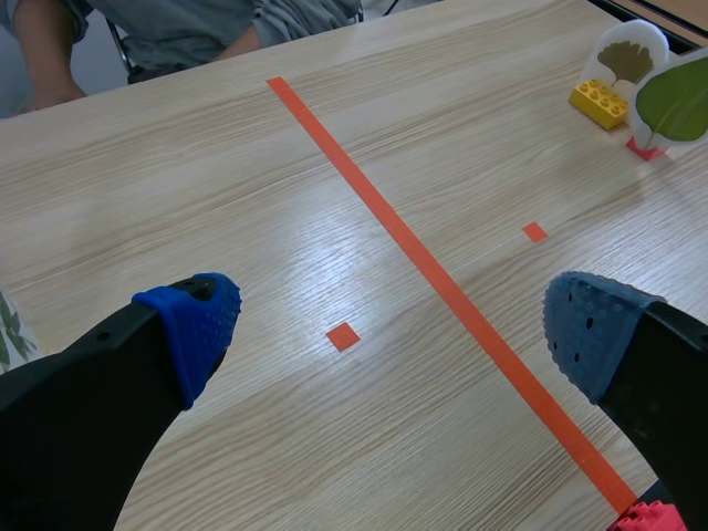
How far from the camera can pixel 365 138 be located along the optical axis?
46.0cm

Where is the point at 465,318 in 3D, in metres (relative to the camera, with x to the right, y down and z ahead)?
(0.089, 0.036, 0.360)

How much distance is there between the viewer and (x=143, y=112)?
1.498ft

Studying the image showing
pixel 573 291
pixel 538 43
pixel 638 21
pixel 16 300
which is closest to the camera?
pixel 573 291

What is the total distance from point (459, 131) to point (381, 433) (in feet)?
1.09

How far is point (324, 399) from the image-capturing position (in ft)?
1.04

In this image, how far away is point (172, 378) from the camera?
93mm

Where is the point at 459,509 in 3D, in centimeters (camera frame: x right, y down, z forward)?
(6.8, 15.6, 28.7)

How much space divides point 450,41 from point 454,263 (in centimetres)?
34.5

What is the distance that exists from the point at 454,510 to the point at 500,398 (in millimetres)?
87

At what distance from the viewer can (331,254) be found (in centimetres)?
38.2

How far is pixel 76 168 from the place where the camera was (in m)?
0.41

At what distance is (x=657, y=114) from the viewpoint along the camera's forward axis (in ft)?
1.42

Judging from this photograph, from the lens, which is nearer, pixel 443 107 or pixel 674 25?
pixel 443 107

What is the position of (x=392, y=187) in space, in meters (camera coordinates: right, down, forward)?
(0.034, -0.085, 0.427)

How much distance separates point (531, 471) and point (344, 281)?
0.20 metres

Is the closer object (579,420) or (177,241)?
(579,420)

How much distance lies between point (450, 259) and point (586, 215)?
155mm

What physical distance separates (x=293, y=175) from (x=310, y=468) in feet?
0.87

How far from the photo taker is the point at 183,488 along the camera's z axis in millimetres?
282

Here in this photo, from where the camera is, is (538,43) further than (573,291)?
Yes

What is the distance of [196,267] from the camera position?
36.6 centimetres

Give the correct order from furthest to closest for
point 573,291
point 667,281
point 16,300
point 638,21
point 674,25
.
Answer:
point 674,25 → point 638,21 → point 667,281 → point 16,300 → point 573,291
